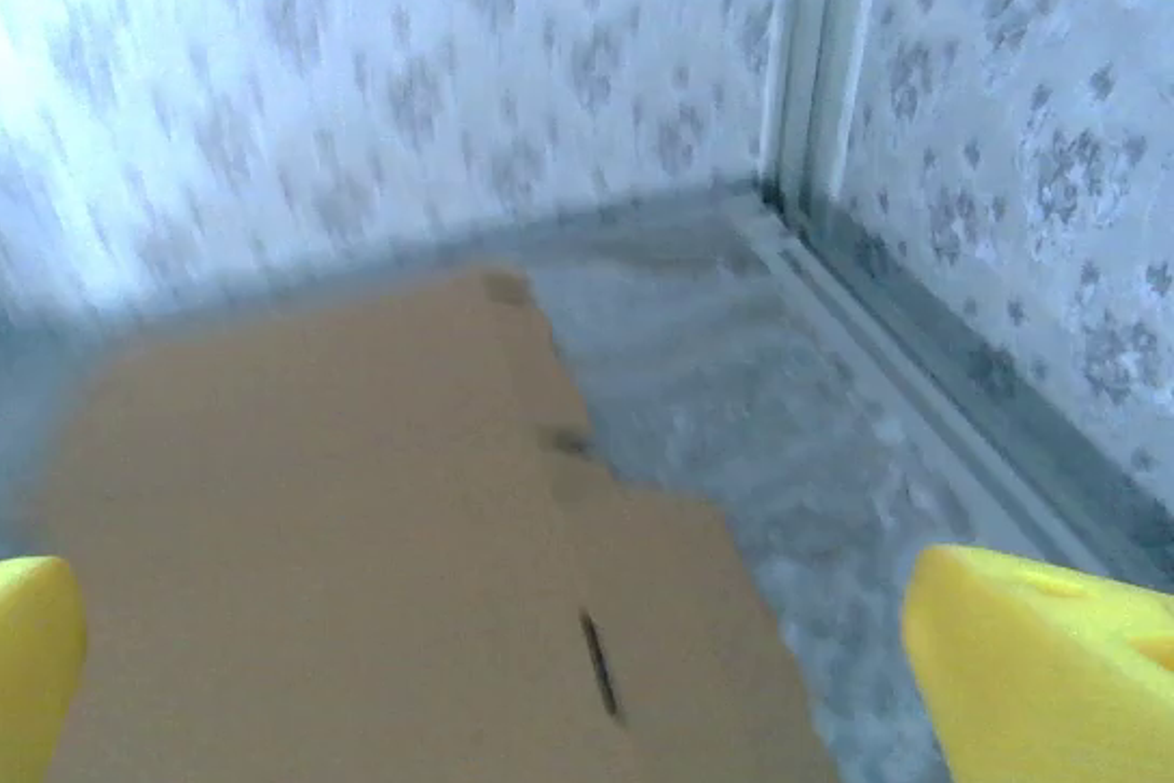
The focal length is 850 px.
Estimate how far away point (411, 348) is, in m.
0.487
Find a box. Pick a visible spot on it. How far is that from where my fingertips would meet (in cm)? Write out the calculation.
Where the fingertips would meet: at (495, 593), depth: about 9.3 cm
Box: at (346, 538), depth: about 39.0 cm
Ahead = object depth - fingertip depth = 39.0 - 9.3 = 29.7 cm
Right of the fingertips: about -6.6 cm
Down from the fingertips: about 8.7 cm
Total distance = sqrt(ahead^2 + right^2 + down^2) = sqrt(29.7^2 + (-6.6)^2 + 8.7^2) = 31.6 cm
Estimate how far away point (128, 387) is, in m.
0.491
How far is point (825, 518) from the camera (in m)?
0.365
